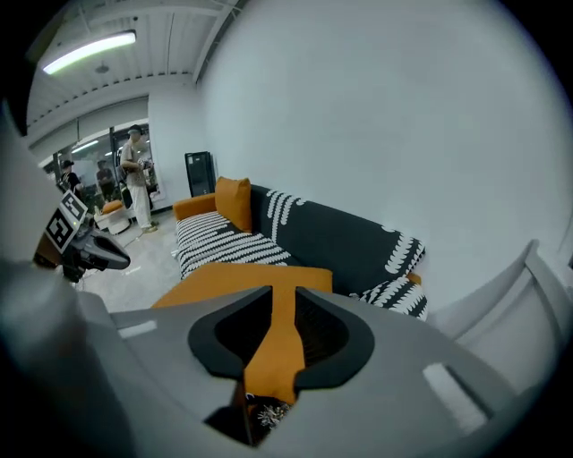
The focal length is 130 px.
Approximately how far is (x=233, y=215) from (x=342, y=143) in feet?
2.726

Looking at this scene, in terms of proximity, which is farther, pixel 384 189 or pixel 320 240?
pixel 320 240

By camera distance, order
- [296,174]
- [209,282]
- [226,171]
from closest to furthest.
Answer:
[209,282], [296,174], [226,171]

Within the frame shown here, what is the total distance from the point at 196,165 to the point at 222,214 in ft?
4.543

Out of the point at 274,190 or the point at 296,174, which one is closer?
the point at 296,174

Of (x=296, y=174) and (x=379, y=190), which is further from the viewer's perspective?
(x=296, y=174)

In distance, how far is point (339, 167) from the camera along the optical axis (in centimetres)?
50.0

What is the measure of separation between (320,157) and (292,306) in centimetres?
57.1

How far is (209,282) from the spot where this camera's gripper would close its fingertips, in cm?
35.1

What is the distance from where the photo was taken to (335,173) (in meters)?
0.524

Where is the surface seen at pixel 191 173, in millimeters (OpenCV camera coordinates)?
(-1541, -857, 1847)

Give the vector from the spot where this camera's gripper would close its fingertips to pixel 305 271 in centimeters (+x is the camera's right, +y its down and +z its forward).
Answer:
(6.9, 9.1, 31.6)

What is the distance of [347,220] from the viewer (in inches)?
19.54

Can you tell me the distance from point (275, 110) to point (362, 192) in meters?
0.680

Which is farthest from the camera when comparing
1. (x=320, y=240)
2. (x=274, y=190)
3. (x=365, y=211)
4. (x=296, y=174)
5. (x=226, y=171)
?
(x=226, y=171)

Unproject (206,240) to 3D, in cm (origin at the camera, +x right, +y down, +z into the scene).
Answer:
(-54.3, 9.0, 83.9)

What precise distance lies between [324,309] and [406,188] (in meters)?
0.477

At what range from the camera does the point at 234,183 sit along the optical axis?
87.7 cm

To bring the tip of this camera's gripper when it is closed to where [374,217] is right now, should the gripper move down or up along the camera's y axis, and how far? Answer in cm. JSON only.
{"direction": "up", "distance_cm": 8.7}

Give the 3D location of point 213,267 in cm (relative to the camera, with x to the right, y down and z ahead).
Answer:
(-25.8, 14.5, 43.6)

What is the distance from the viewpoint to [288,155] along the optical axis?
68.9 centimetres

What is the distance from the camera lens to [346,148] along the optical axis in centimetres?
45.1

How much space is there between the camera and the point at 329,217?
54.6 centimetres

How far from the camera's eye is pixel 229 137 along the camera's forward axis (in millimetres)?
1212

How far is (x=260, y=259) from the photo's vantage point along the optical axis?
0.692 meters

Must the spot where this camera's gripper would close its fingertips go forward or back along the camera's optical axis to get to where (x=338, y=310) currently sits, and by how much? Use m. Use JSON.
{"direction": "back", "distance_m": 0.036}

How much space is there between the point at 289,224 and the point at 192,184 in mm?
2099
